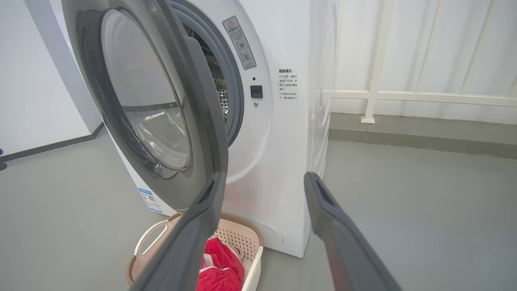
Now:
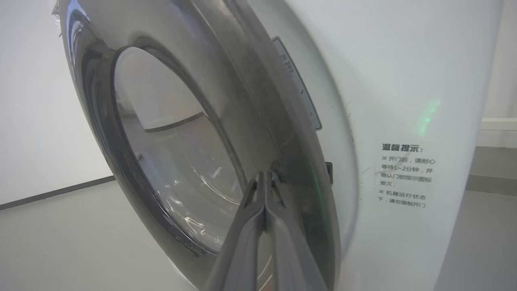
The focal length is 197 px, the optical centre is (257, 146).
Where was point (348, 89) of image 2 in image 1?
[266, 47]
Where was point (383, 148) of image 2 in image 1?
[279, 71]
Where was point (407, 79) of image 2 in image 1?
[285, 43]
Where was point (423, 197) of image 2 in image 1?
[295, 93]
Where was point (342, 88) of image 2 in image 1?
[264, 46]
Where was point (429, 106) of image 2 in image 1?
[292, 54]
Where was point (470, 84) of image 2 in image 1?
[302, 45]
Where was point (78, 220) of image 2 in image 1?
[39, 183]
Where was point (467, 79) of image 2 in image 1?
[301, 43]
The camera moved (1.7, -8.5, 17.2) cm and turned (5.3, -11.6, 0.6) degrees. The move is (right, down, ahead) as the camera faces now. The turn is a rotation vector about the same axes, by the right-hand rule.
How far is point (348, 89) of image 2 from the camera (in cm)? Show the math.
Match in image 1: (266, 47)
Lens distortion: small
Corrected for the turn = (266, 47) rotated by (-5.3, 11.6, -0.6) degrees = (305, 66)
Shift in x = 305 - 348 = -43 px
Pixels from centre = 305 - 257 = 48 px
Depth = (focal length * move right - pixels from centre * move ahead) / shift = (197 * 1.7 - 48 * 17.2) / (-43) = (334.9 - 825.6) / (-43) = -490.7 / (-43) = 11.4 cm
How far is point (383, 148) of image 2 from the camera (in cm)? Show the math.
Match in image 1: (279, 71)
Lens distortion: small
Corrected for the turn = (279, 71) rotated by (-5.3, 11.6, -0.6) degrees = (319, 88)
Shift in x = 319 - 383 = -64 px
Pixels from centre = 319 - 257 = 62 px
Depth = (focal length * move right - pixels from centre * move ahead) / shift = (197 * 1.7 - 62 * 17.2) / (-64) = (334.9 - 1066.4) / (-64) = -731.5 / (-64) = 11.4 cm
